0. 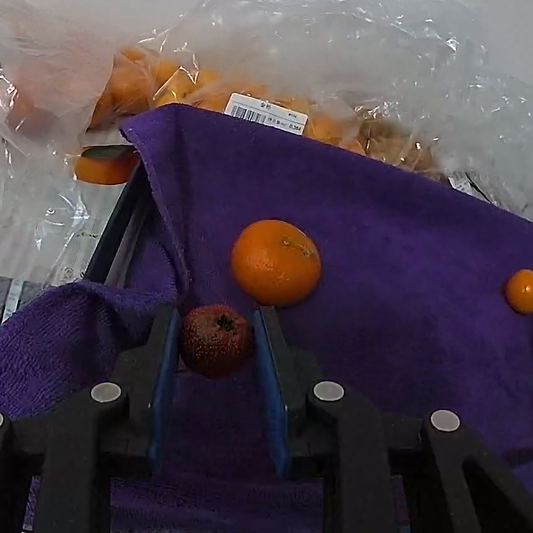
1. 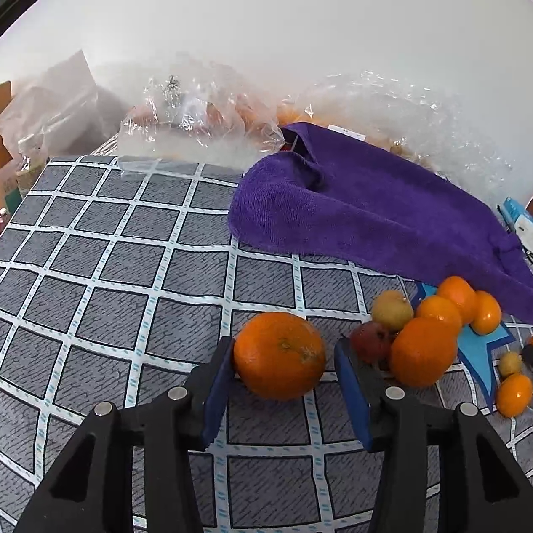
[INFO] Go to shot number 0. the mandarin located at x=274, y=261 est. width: 4.1 centimetres
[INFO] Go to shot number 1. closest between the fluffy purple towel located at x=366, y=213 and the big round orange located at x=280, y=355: The big round orange
